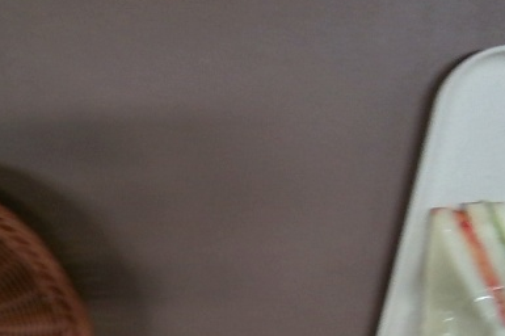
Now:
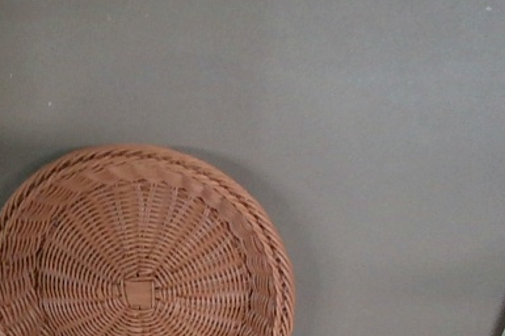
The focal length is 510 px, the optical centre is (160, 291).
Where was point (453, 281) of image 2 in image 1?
[301, 301]
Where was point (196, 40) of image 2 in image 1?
out of view
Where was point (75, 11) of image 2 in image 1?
out of view
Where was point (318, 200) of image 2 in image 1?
[123, 212]
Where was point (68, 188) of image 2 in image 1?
out of view
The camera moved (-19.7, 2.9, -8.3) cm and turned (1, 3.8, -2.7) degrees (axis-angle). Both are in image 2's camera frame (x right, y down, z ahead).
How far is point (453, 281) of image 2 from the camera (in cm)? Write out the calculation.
Match in image 1: (301, 301)
Lens distortion: small
Corrected for the turn = (301, 301) rotated by (-1, -3.8, 2.7) degrees = (264, 315)
Shift in x = 264 - 453 = -189 px
Pixels from centre = 264 - 160 = 104 px
Depth = (focal length × move right - pixels from centre × move ahead) / shift = (510 × (-19.7) - 104 × (-8.3)) / (-189) = (-10047 - (-863.2)) / (-189) = -9183.8 / (-189) = 48.6 cm
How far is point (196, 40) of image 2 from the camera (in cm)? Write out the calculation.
Match in image 1: out of view, so can't triangulate
Estimated depth ≈ 43.2 cm
